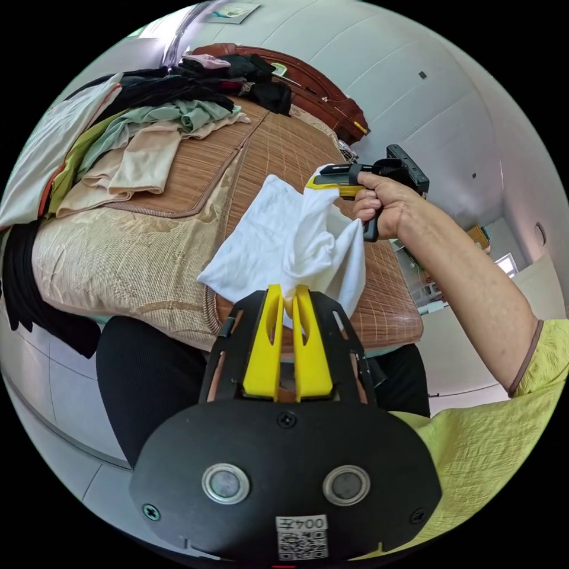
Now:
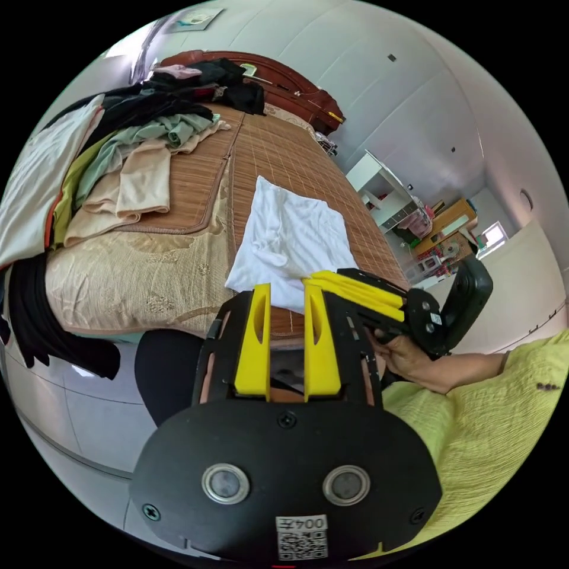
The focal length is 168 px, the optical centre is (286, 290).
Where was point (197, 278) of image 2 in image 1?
[168, 266]
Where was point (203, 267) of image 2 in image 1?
[178, 254]
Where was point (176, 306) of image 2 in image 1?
[139, 295]
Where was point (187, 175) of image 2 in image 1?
[192, 160]
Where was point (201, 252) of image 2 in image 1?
[181, 239]
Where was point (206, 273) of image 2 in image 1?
[180, 262]
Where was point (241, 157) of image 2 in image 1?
[254, 150]
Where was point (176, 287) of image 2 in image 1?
[143, 274]
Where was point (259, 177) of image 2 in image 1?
[271, 173]
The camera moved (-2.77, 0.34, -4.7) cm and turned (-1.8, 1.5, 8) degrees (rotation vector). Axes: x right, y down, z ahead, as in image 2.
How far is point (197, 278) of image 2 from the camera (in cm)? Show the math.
Match in image 1: (168, 266)
Lens distortion: too large to triangulate
Depth: about 22.0 cm
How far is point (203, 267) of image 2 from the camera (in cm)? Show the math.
Match in image 1: (178, 254)
Lens distortion: too large to triangulate
Depth: about 23.6 cm
